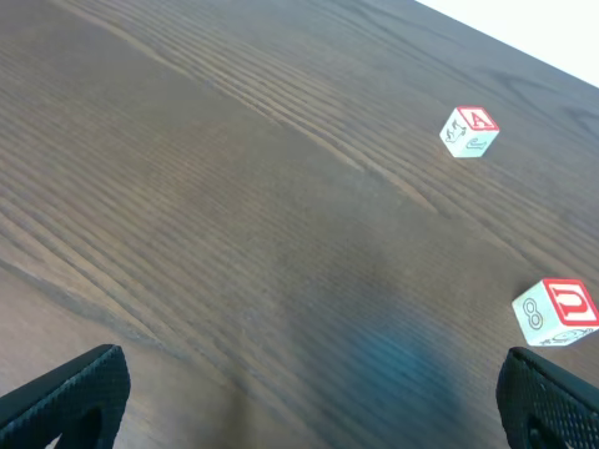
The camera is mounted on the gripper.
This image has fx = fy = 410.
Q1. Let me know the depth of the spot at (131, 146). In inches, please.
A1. Approx. 10.7 inches.

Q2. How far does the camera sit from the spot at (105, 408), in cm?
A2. Approx. 8.8 centimeters.

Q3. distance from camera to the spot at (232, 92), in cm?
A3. Approx. 32.7 centimeters.

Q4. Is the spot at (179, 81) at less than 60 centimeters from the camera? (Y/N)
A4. Y.

